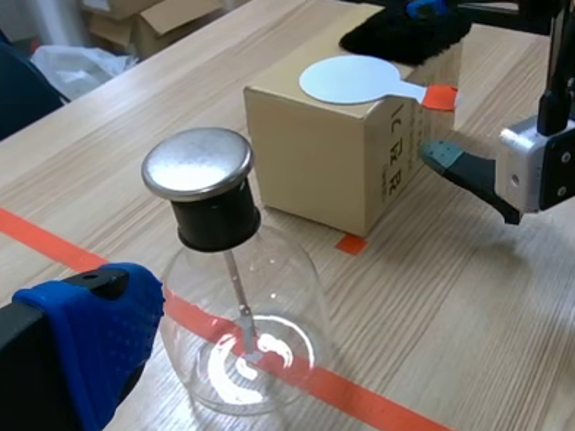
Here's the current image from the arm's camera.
Measured from the camera, point (433, 65) is 430 millimeters away.
A string stretched from point (50, 93) to the metal cap at (197, 164) would measure 493 millimeters.
From the lens, point (50, 93) is about 679 millimeters away.
In this image, the depth of point (386, 264) is roughly 404 millimeters.
Comparing how far the metal cap at (197, 164) and point (49, 298) are from the camera, the nearer is point (49, 298).
